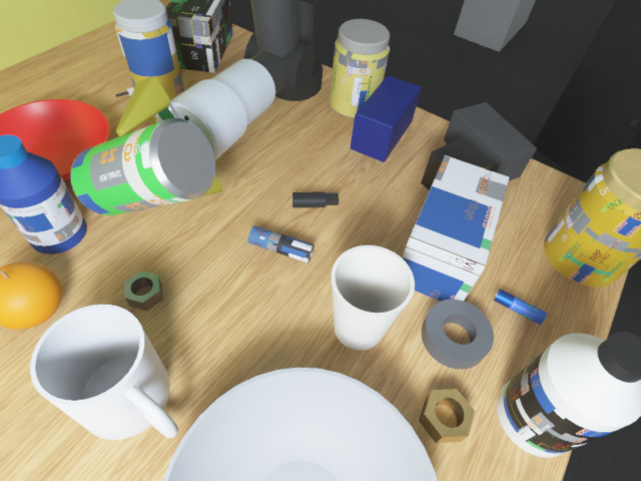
<question>Which one is closer up, the jar at x=148, y=44 or the bottle at x=38, y=199?
Options: the bottle | the jar</question>
<answer>the bottle</answer>
<question>Which is at less depth: the plug at x=314, y=199 or the spot at x=344, y=369?
Options: the plug at x=314, y=199 | the spot at x=344, y=369</question>
<answer>the spot at x=344, y=369</answer>
<question>How far into the scene is the cup at x=371, y=292, counting from the camera?
Options: 17 inches | 11 inches</question>
<answer>17 inches</answer>
<question>What's the camera's distance to the spot at x=402, y=419?
Options: 3 inches | 13 inches | 6 inches</question>
<answer>13 inches</answer>
<question>Is the spot at x=308, y=296 farther from the camera than the spot at x=292, y=369, or is it the other way around?
Options: the spot at x=292, y=369 | the spot at x=308, y=296</question>
<answer>the spot at x=308, y=296</answer>
<question>So is the spot at x=35, y=418 further from the camera than 20 inches, would you say?
Options: Yes | No</question>
<answer>No</answer>
<question>The spot at x=526, y=432 is how far from the camera?
Options: 7 inches | 2 inches | 14 inches | 3 inches</question>
<answer>14 inches</answer>
